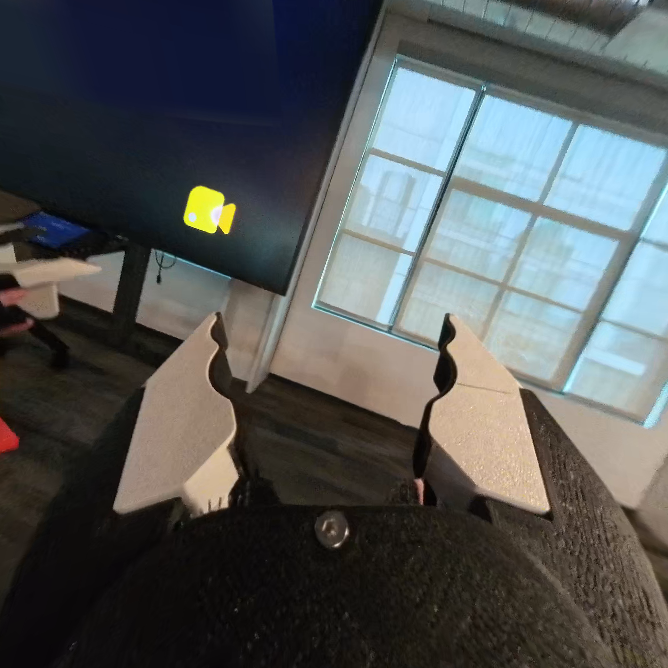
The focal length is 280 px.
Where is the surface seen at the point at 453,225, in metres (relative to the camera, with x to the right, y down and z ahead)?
(1.003, -0.907, 2.346)

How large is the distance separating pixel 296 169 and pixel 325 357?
5.761 ft

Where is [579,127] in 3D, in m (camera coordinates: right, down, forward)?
(1.897, -1.595, 2.169)

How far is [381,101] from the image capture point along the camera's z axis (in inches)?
89.02

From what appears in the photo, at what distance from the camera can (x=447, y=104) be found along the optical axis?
2234 mm

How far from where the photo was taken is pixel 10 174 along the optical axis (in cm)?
101.9

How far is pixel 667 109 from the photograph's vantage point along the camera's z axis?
2.00m

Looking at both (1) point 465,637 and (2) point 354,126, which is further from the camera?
(2) point 354,126

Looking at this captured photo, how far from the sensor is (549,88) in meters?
2.06

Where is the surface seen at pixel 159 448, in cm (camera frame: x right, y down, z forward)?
(-4.3, 2.8, 6.8)

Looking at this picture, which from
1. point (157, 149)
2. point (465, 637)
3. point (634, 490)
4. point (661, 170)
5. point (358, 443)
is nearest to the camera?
point (465, 637)

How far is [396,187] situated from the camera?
92.72 inches

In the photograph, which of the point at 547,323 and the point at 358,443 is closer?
the point at 358,443

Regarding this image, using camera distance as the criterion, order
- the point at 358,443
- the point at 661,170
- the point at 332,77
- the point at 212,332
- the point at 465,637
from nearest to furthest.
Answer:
the point at 465,637, the point at 212,332, the point at 332,77, the point at 358,443, the point at 661,170

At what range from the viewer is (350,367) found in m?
2.48

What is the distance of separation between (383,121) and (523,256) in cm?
160.4

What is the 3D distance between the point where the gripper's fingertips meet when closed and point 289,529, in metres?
0.11

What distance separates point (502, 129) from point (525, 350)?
1791mm

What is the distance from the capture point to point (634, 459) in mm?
2334

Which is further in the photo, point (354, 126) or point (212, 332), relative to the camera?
point (354, 126)

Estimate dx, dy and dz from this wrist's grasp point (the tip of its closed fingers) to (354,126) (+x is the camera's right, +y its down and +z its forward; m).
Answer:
(0.166, -1.669, 2.122)

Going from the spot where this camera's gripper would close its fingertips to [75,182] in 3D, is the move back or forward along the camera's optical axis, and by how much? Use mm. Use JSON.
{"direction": "forward", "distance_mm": 841}

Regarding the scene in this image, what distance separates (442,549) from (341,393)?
8.270ft

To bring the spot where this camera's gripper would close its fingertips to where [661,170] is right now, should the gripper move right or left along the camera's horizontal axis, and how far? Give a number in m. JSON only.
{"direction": "right", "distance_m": 2.518}

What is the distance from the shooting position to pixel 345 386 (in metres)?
2.51

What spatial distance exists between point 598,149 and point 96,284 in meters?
4.28

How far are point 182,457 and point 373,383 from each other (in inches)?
97.57
